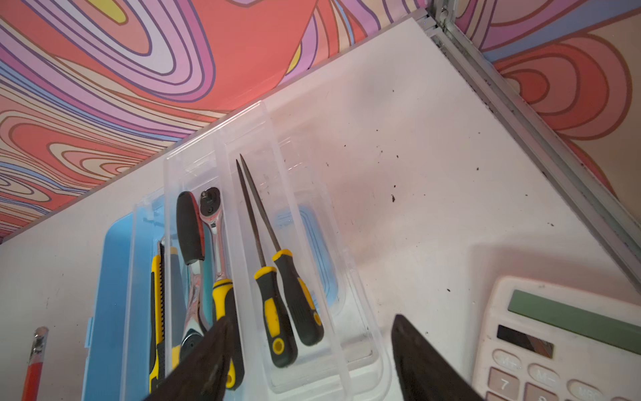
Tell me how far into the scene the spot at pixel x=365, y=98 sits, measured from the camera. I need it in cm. Around 34.0 centimeters.
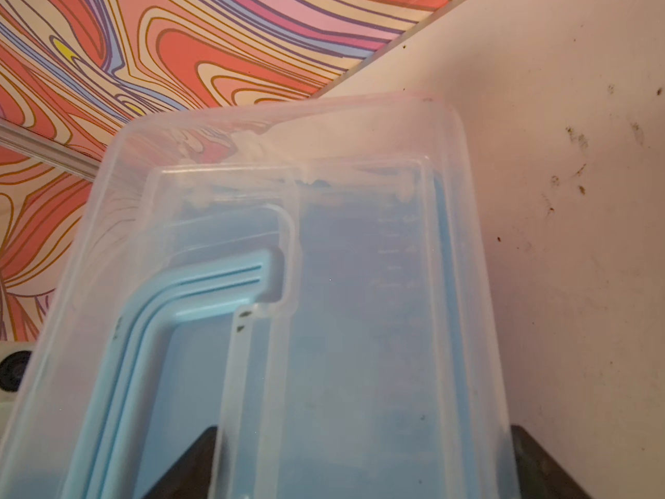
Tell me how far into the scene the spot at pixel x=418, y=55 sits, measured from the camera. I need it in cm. Around 30.6 centimeters.
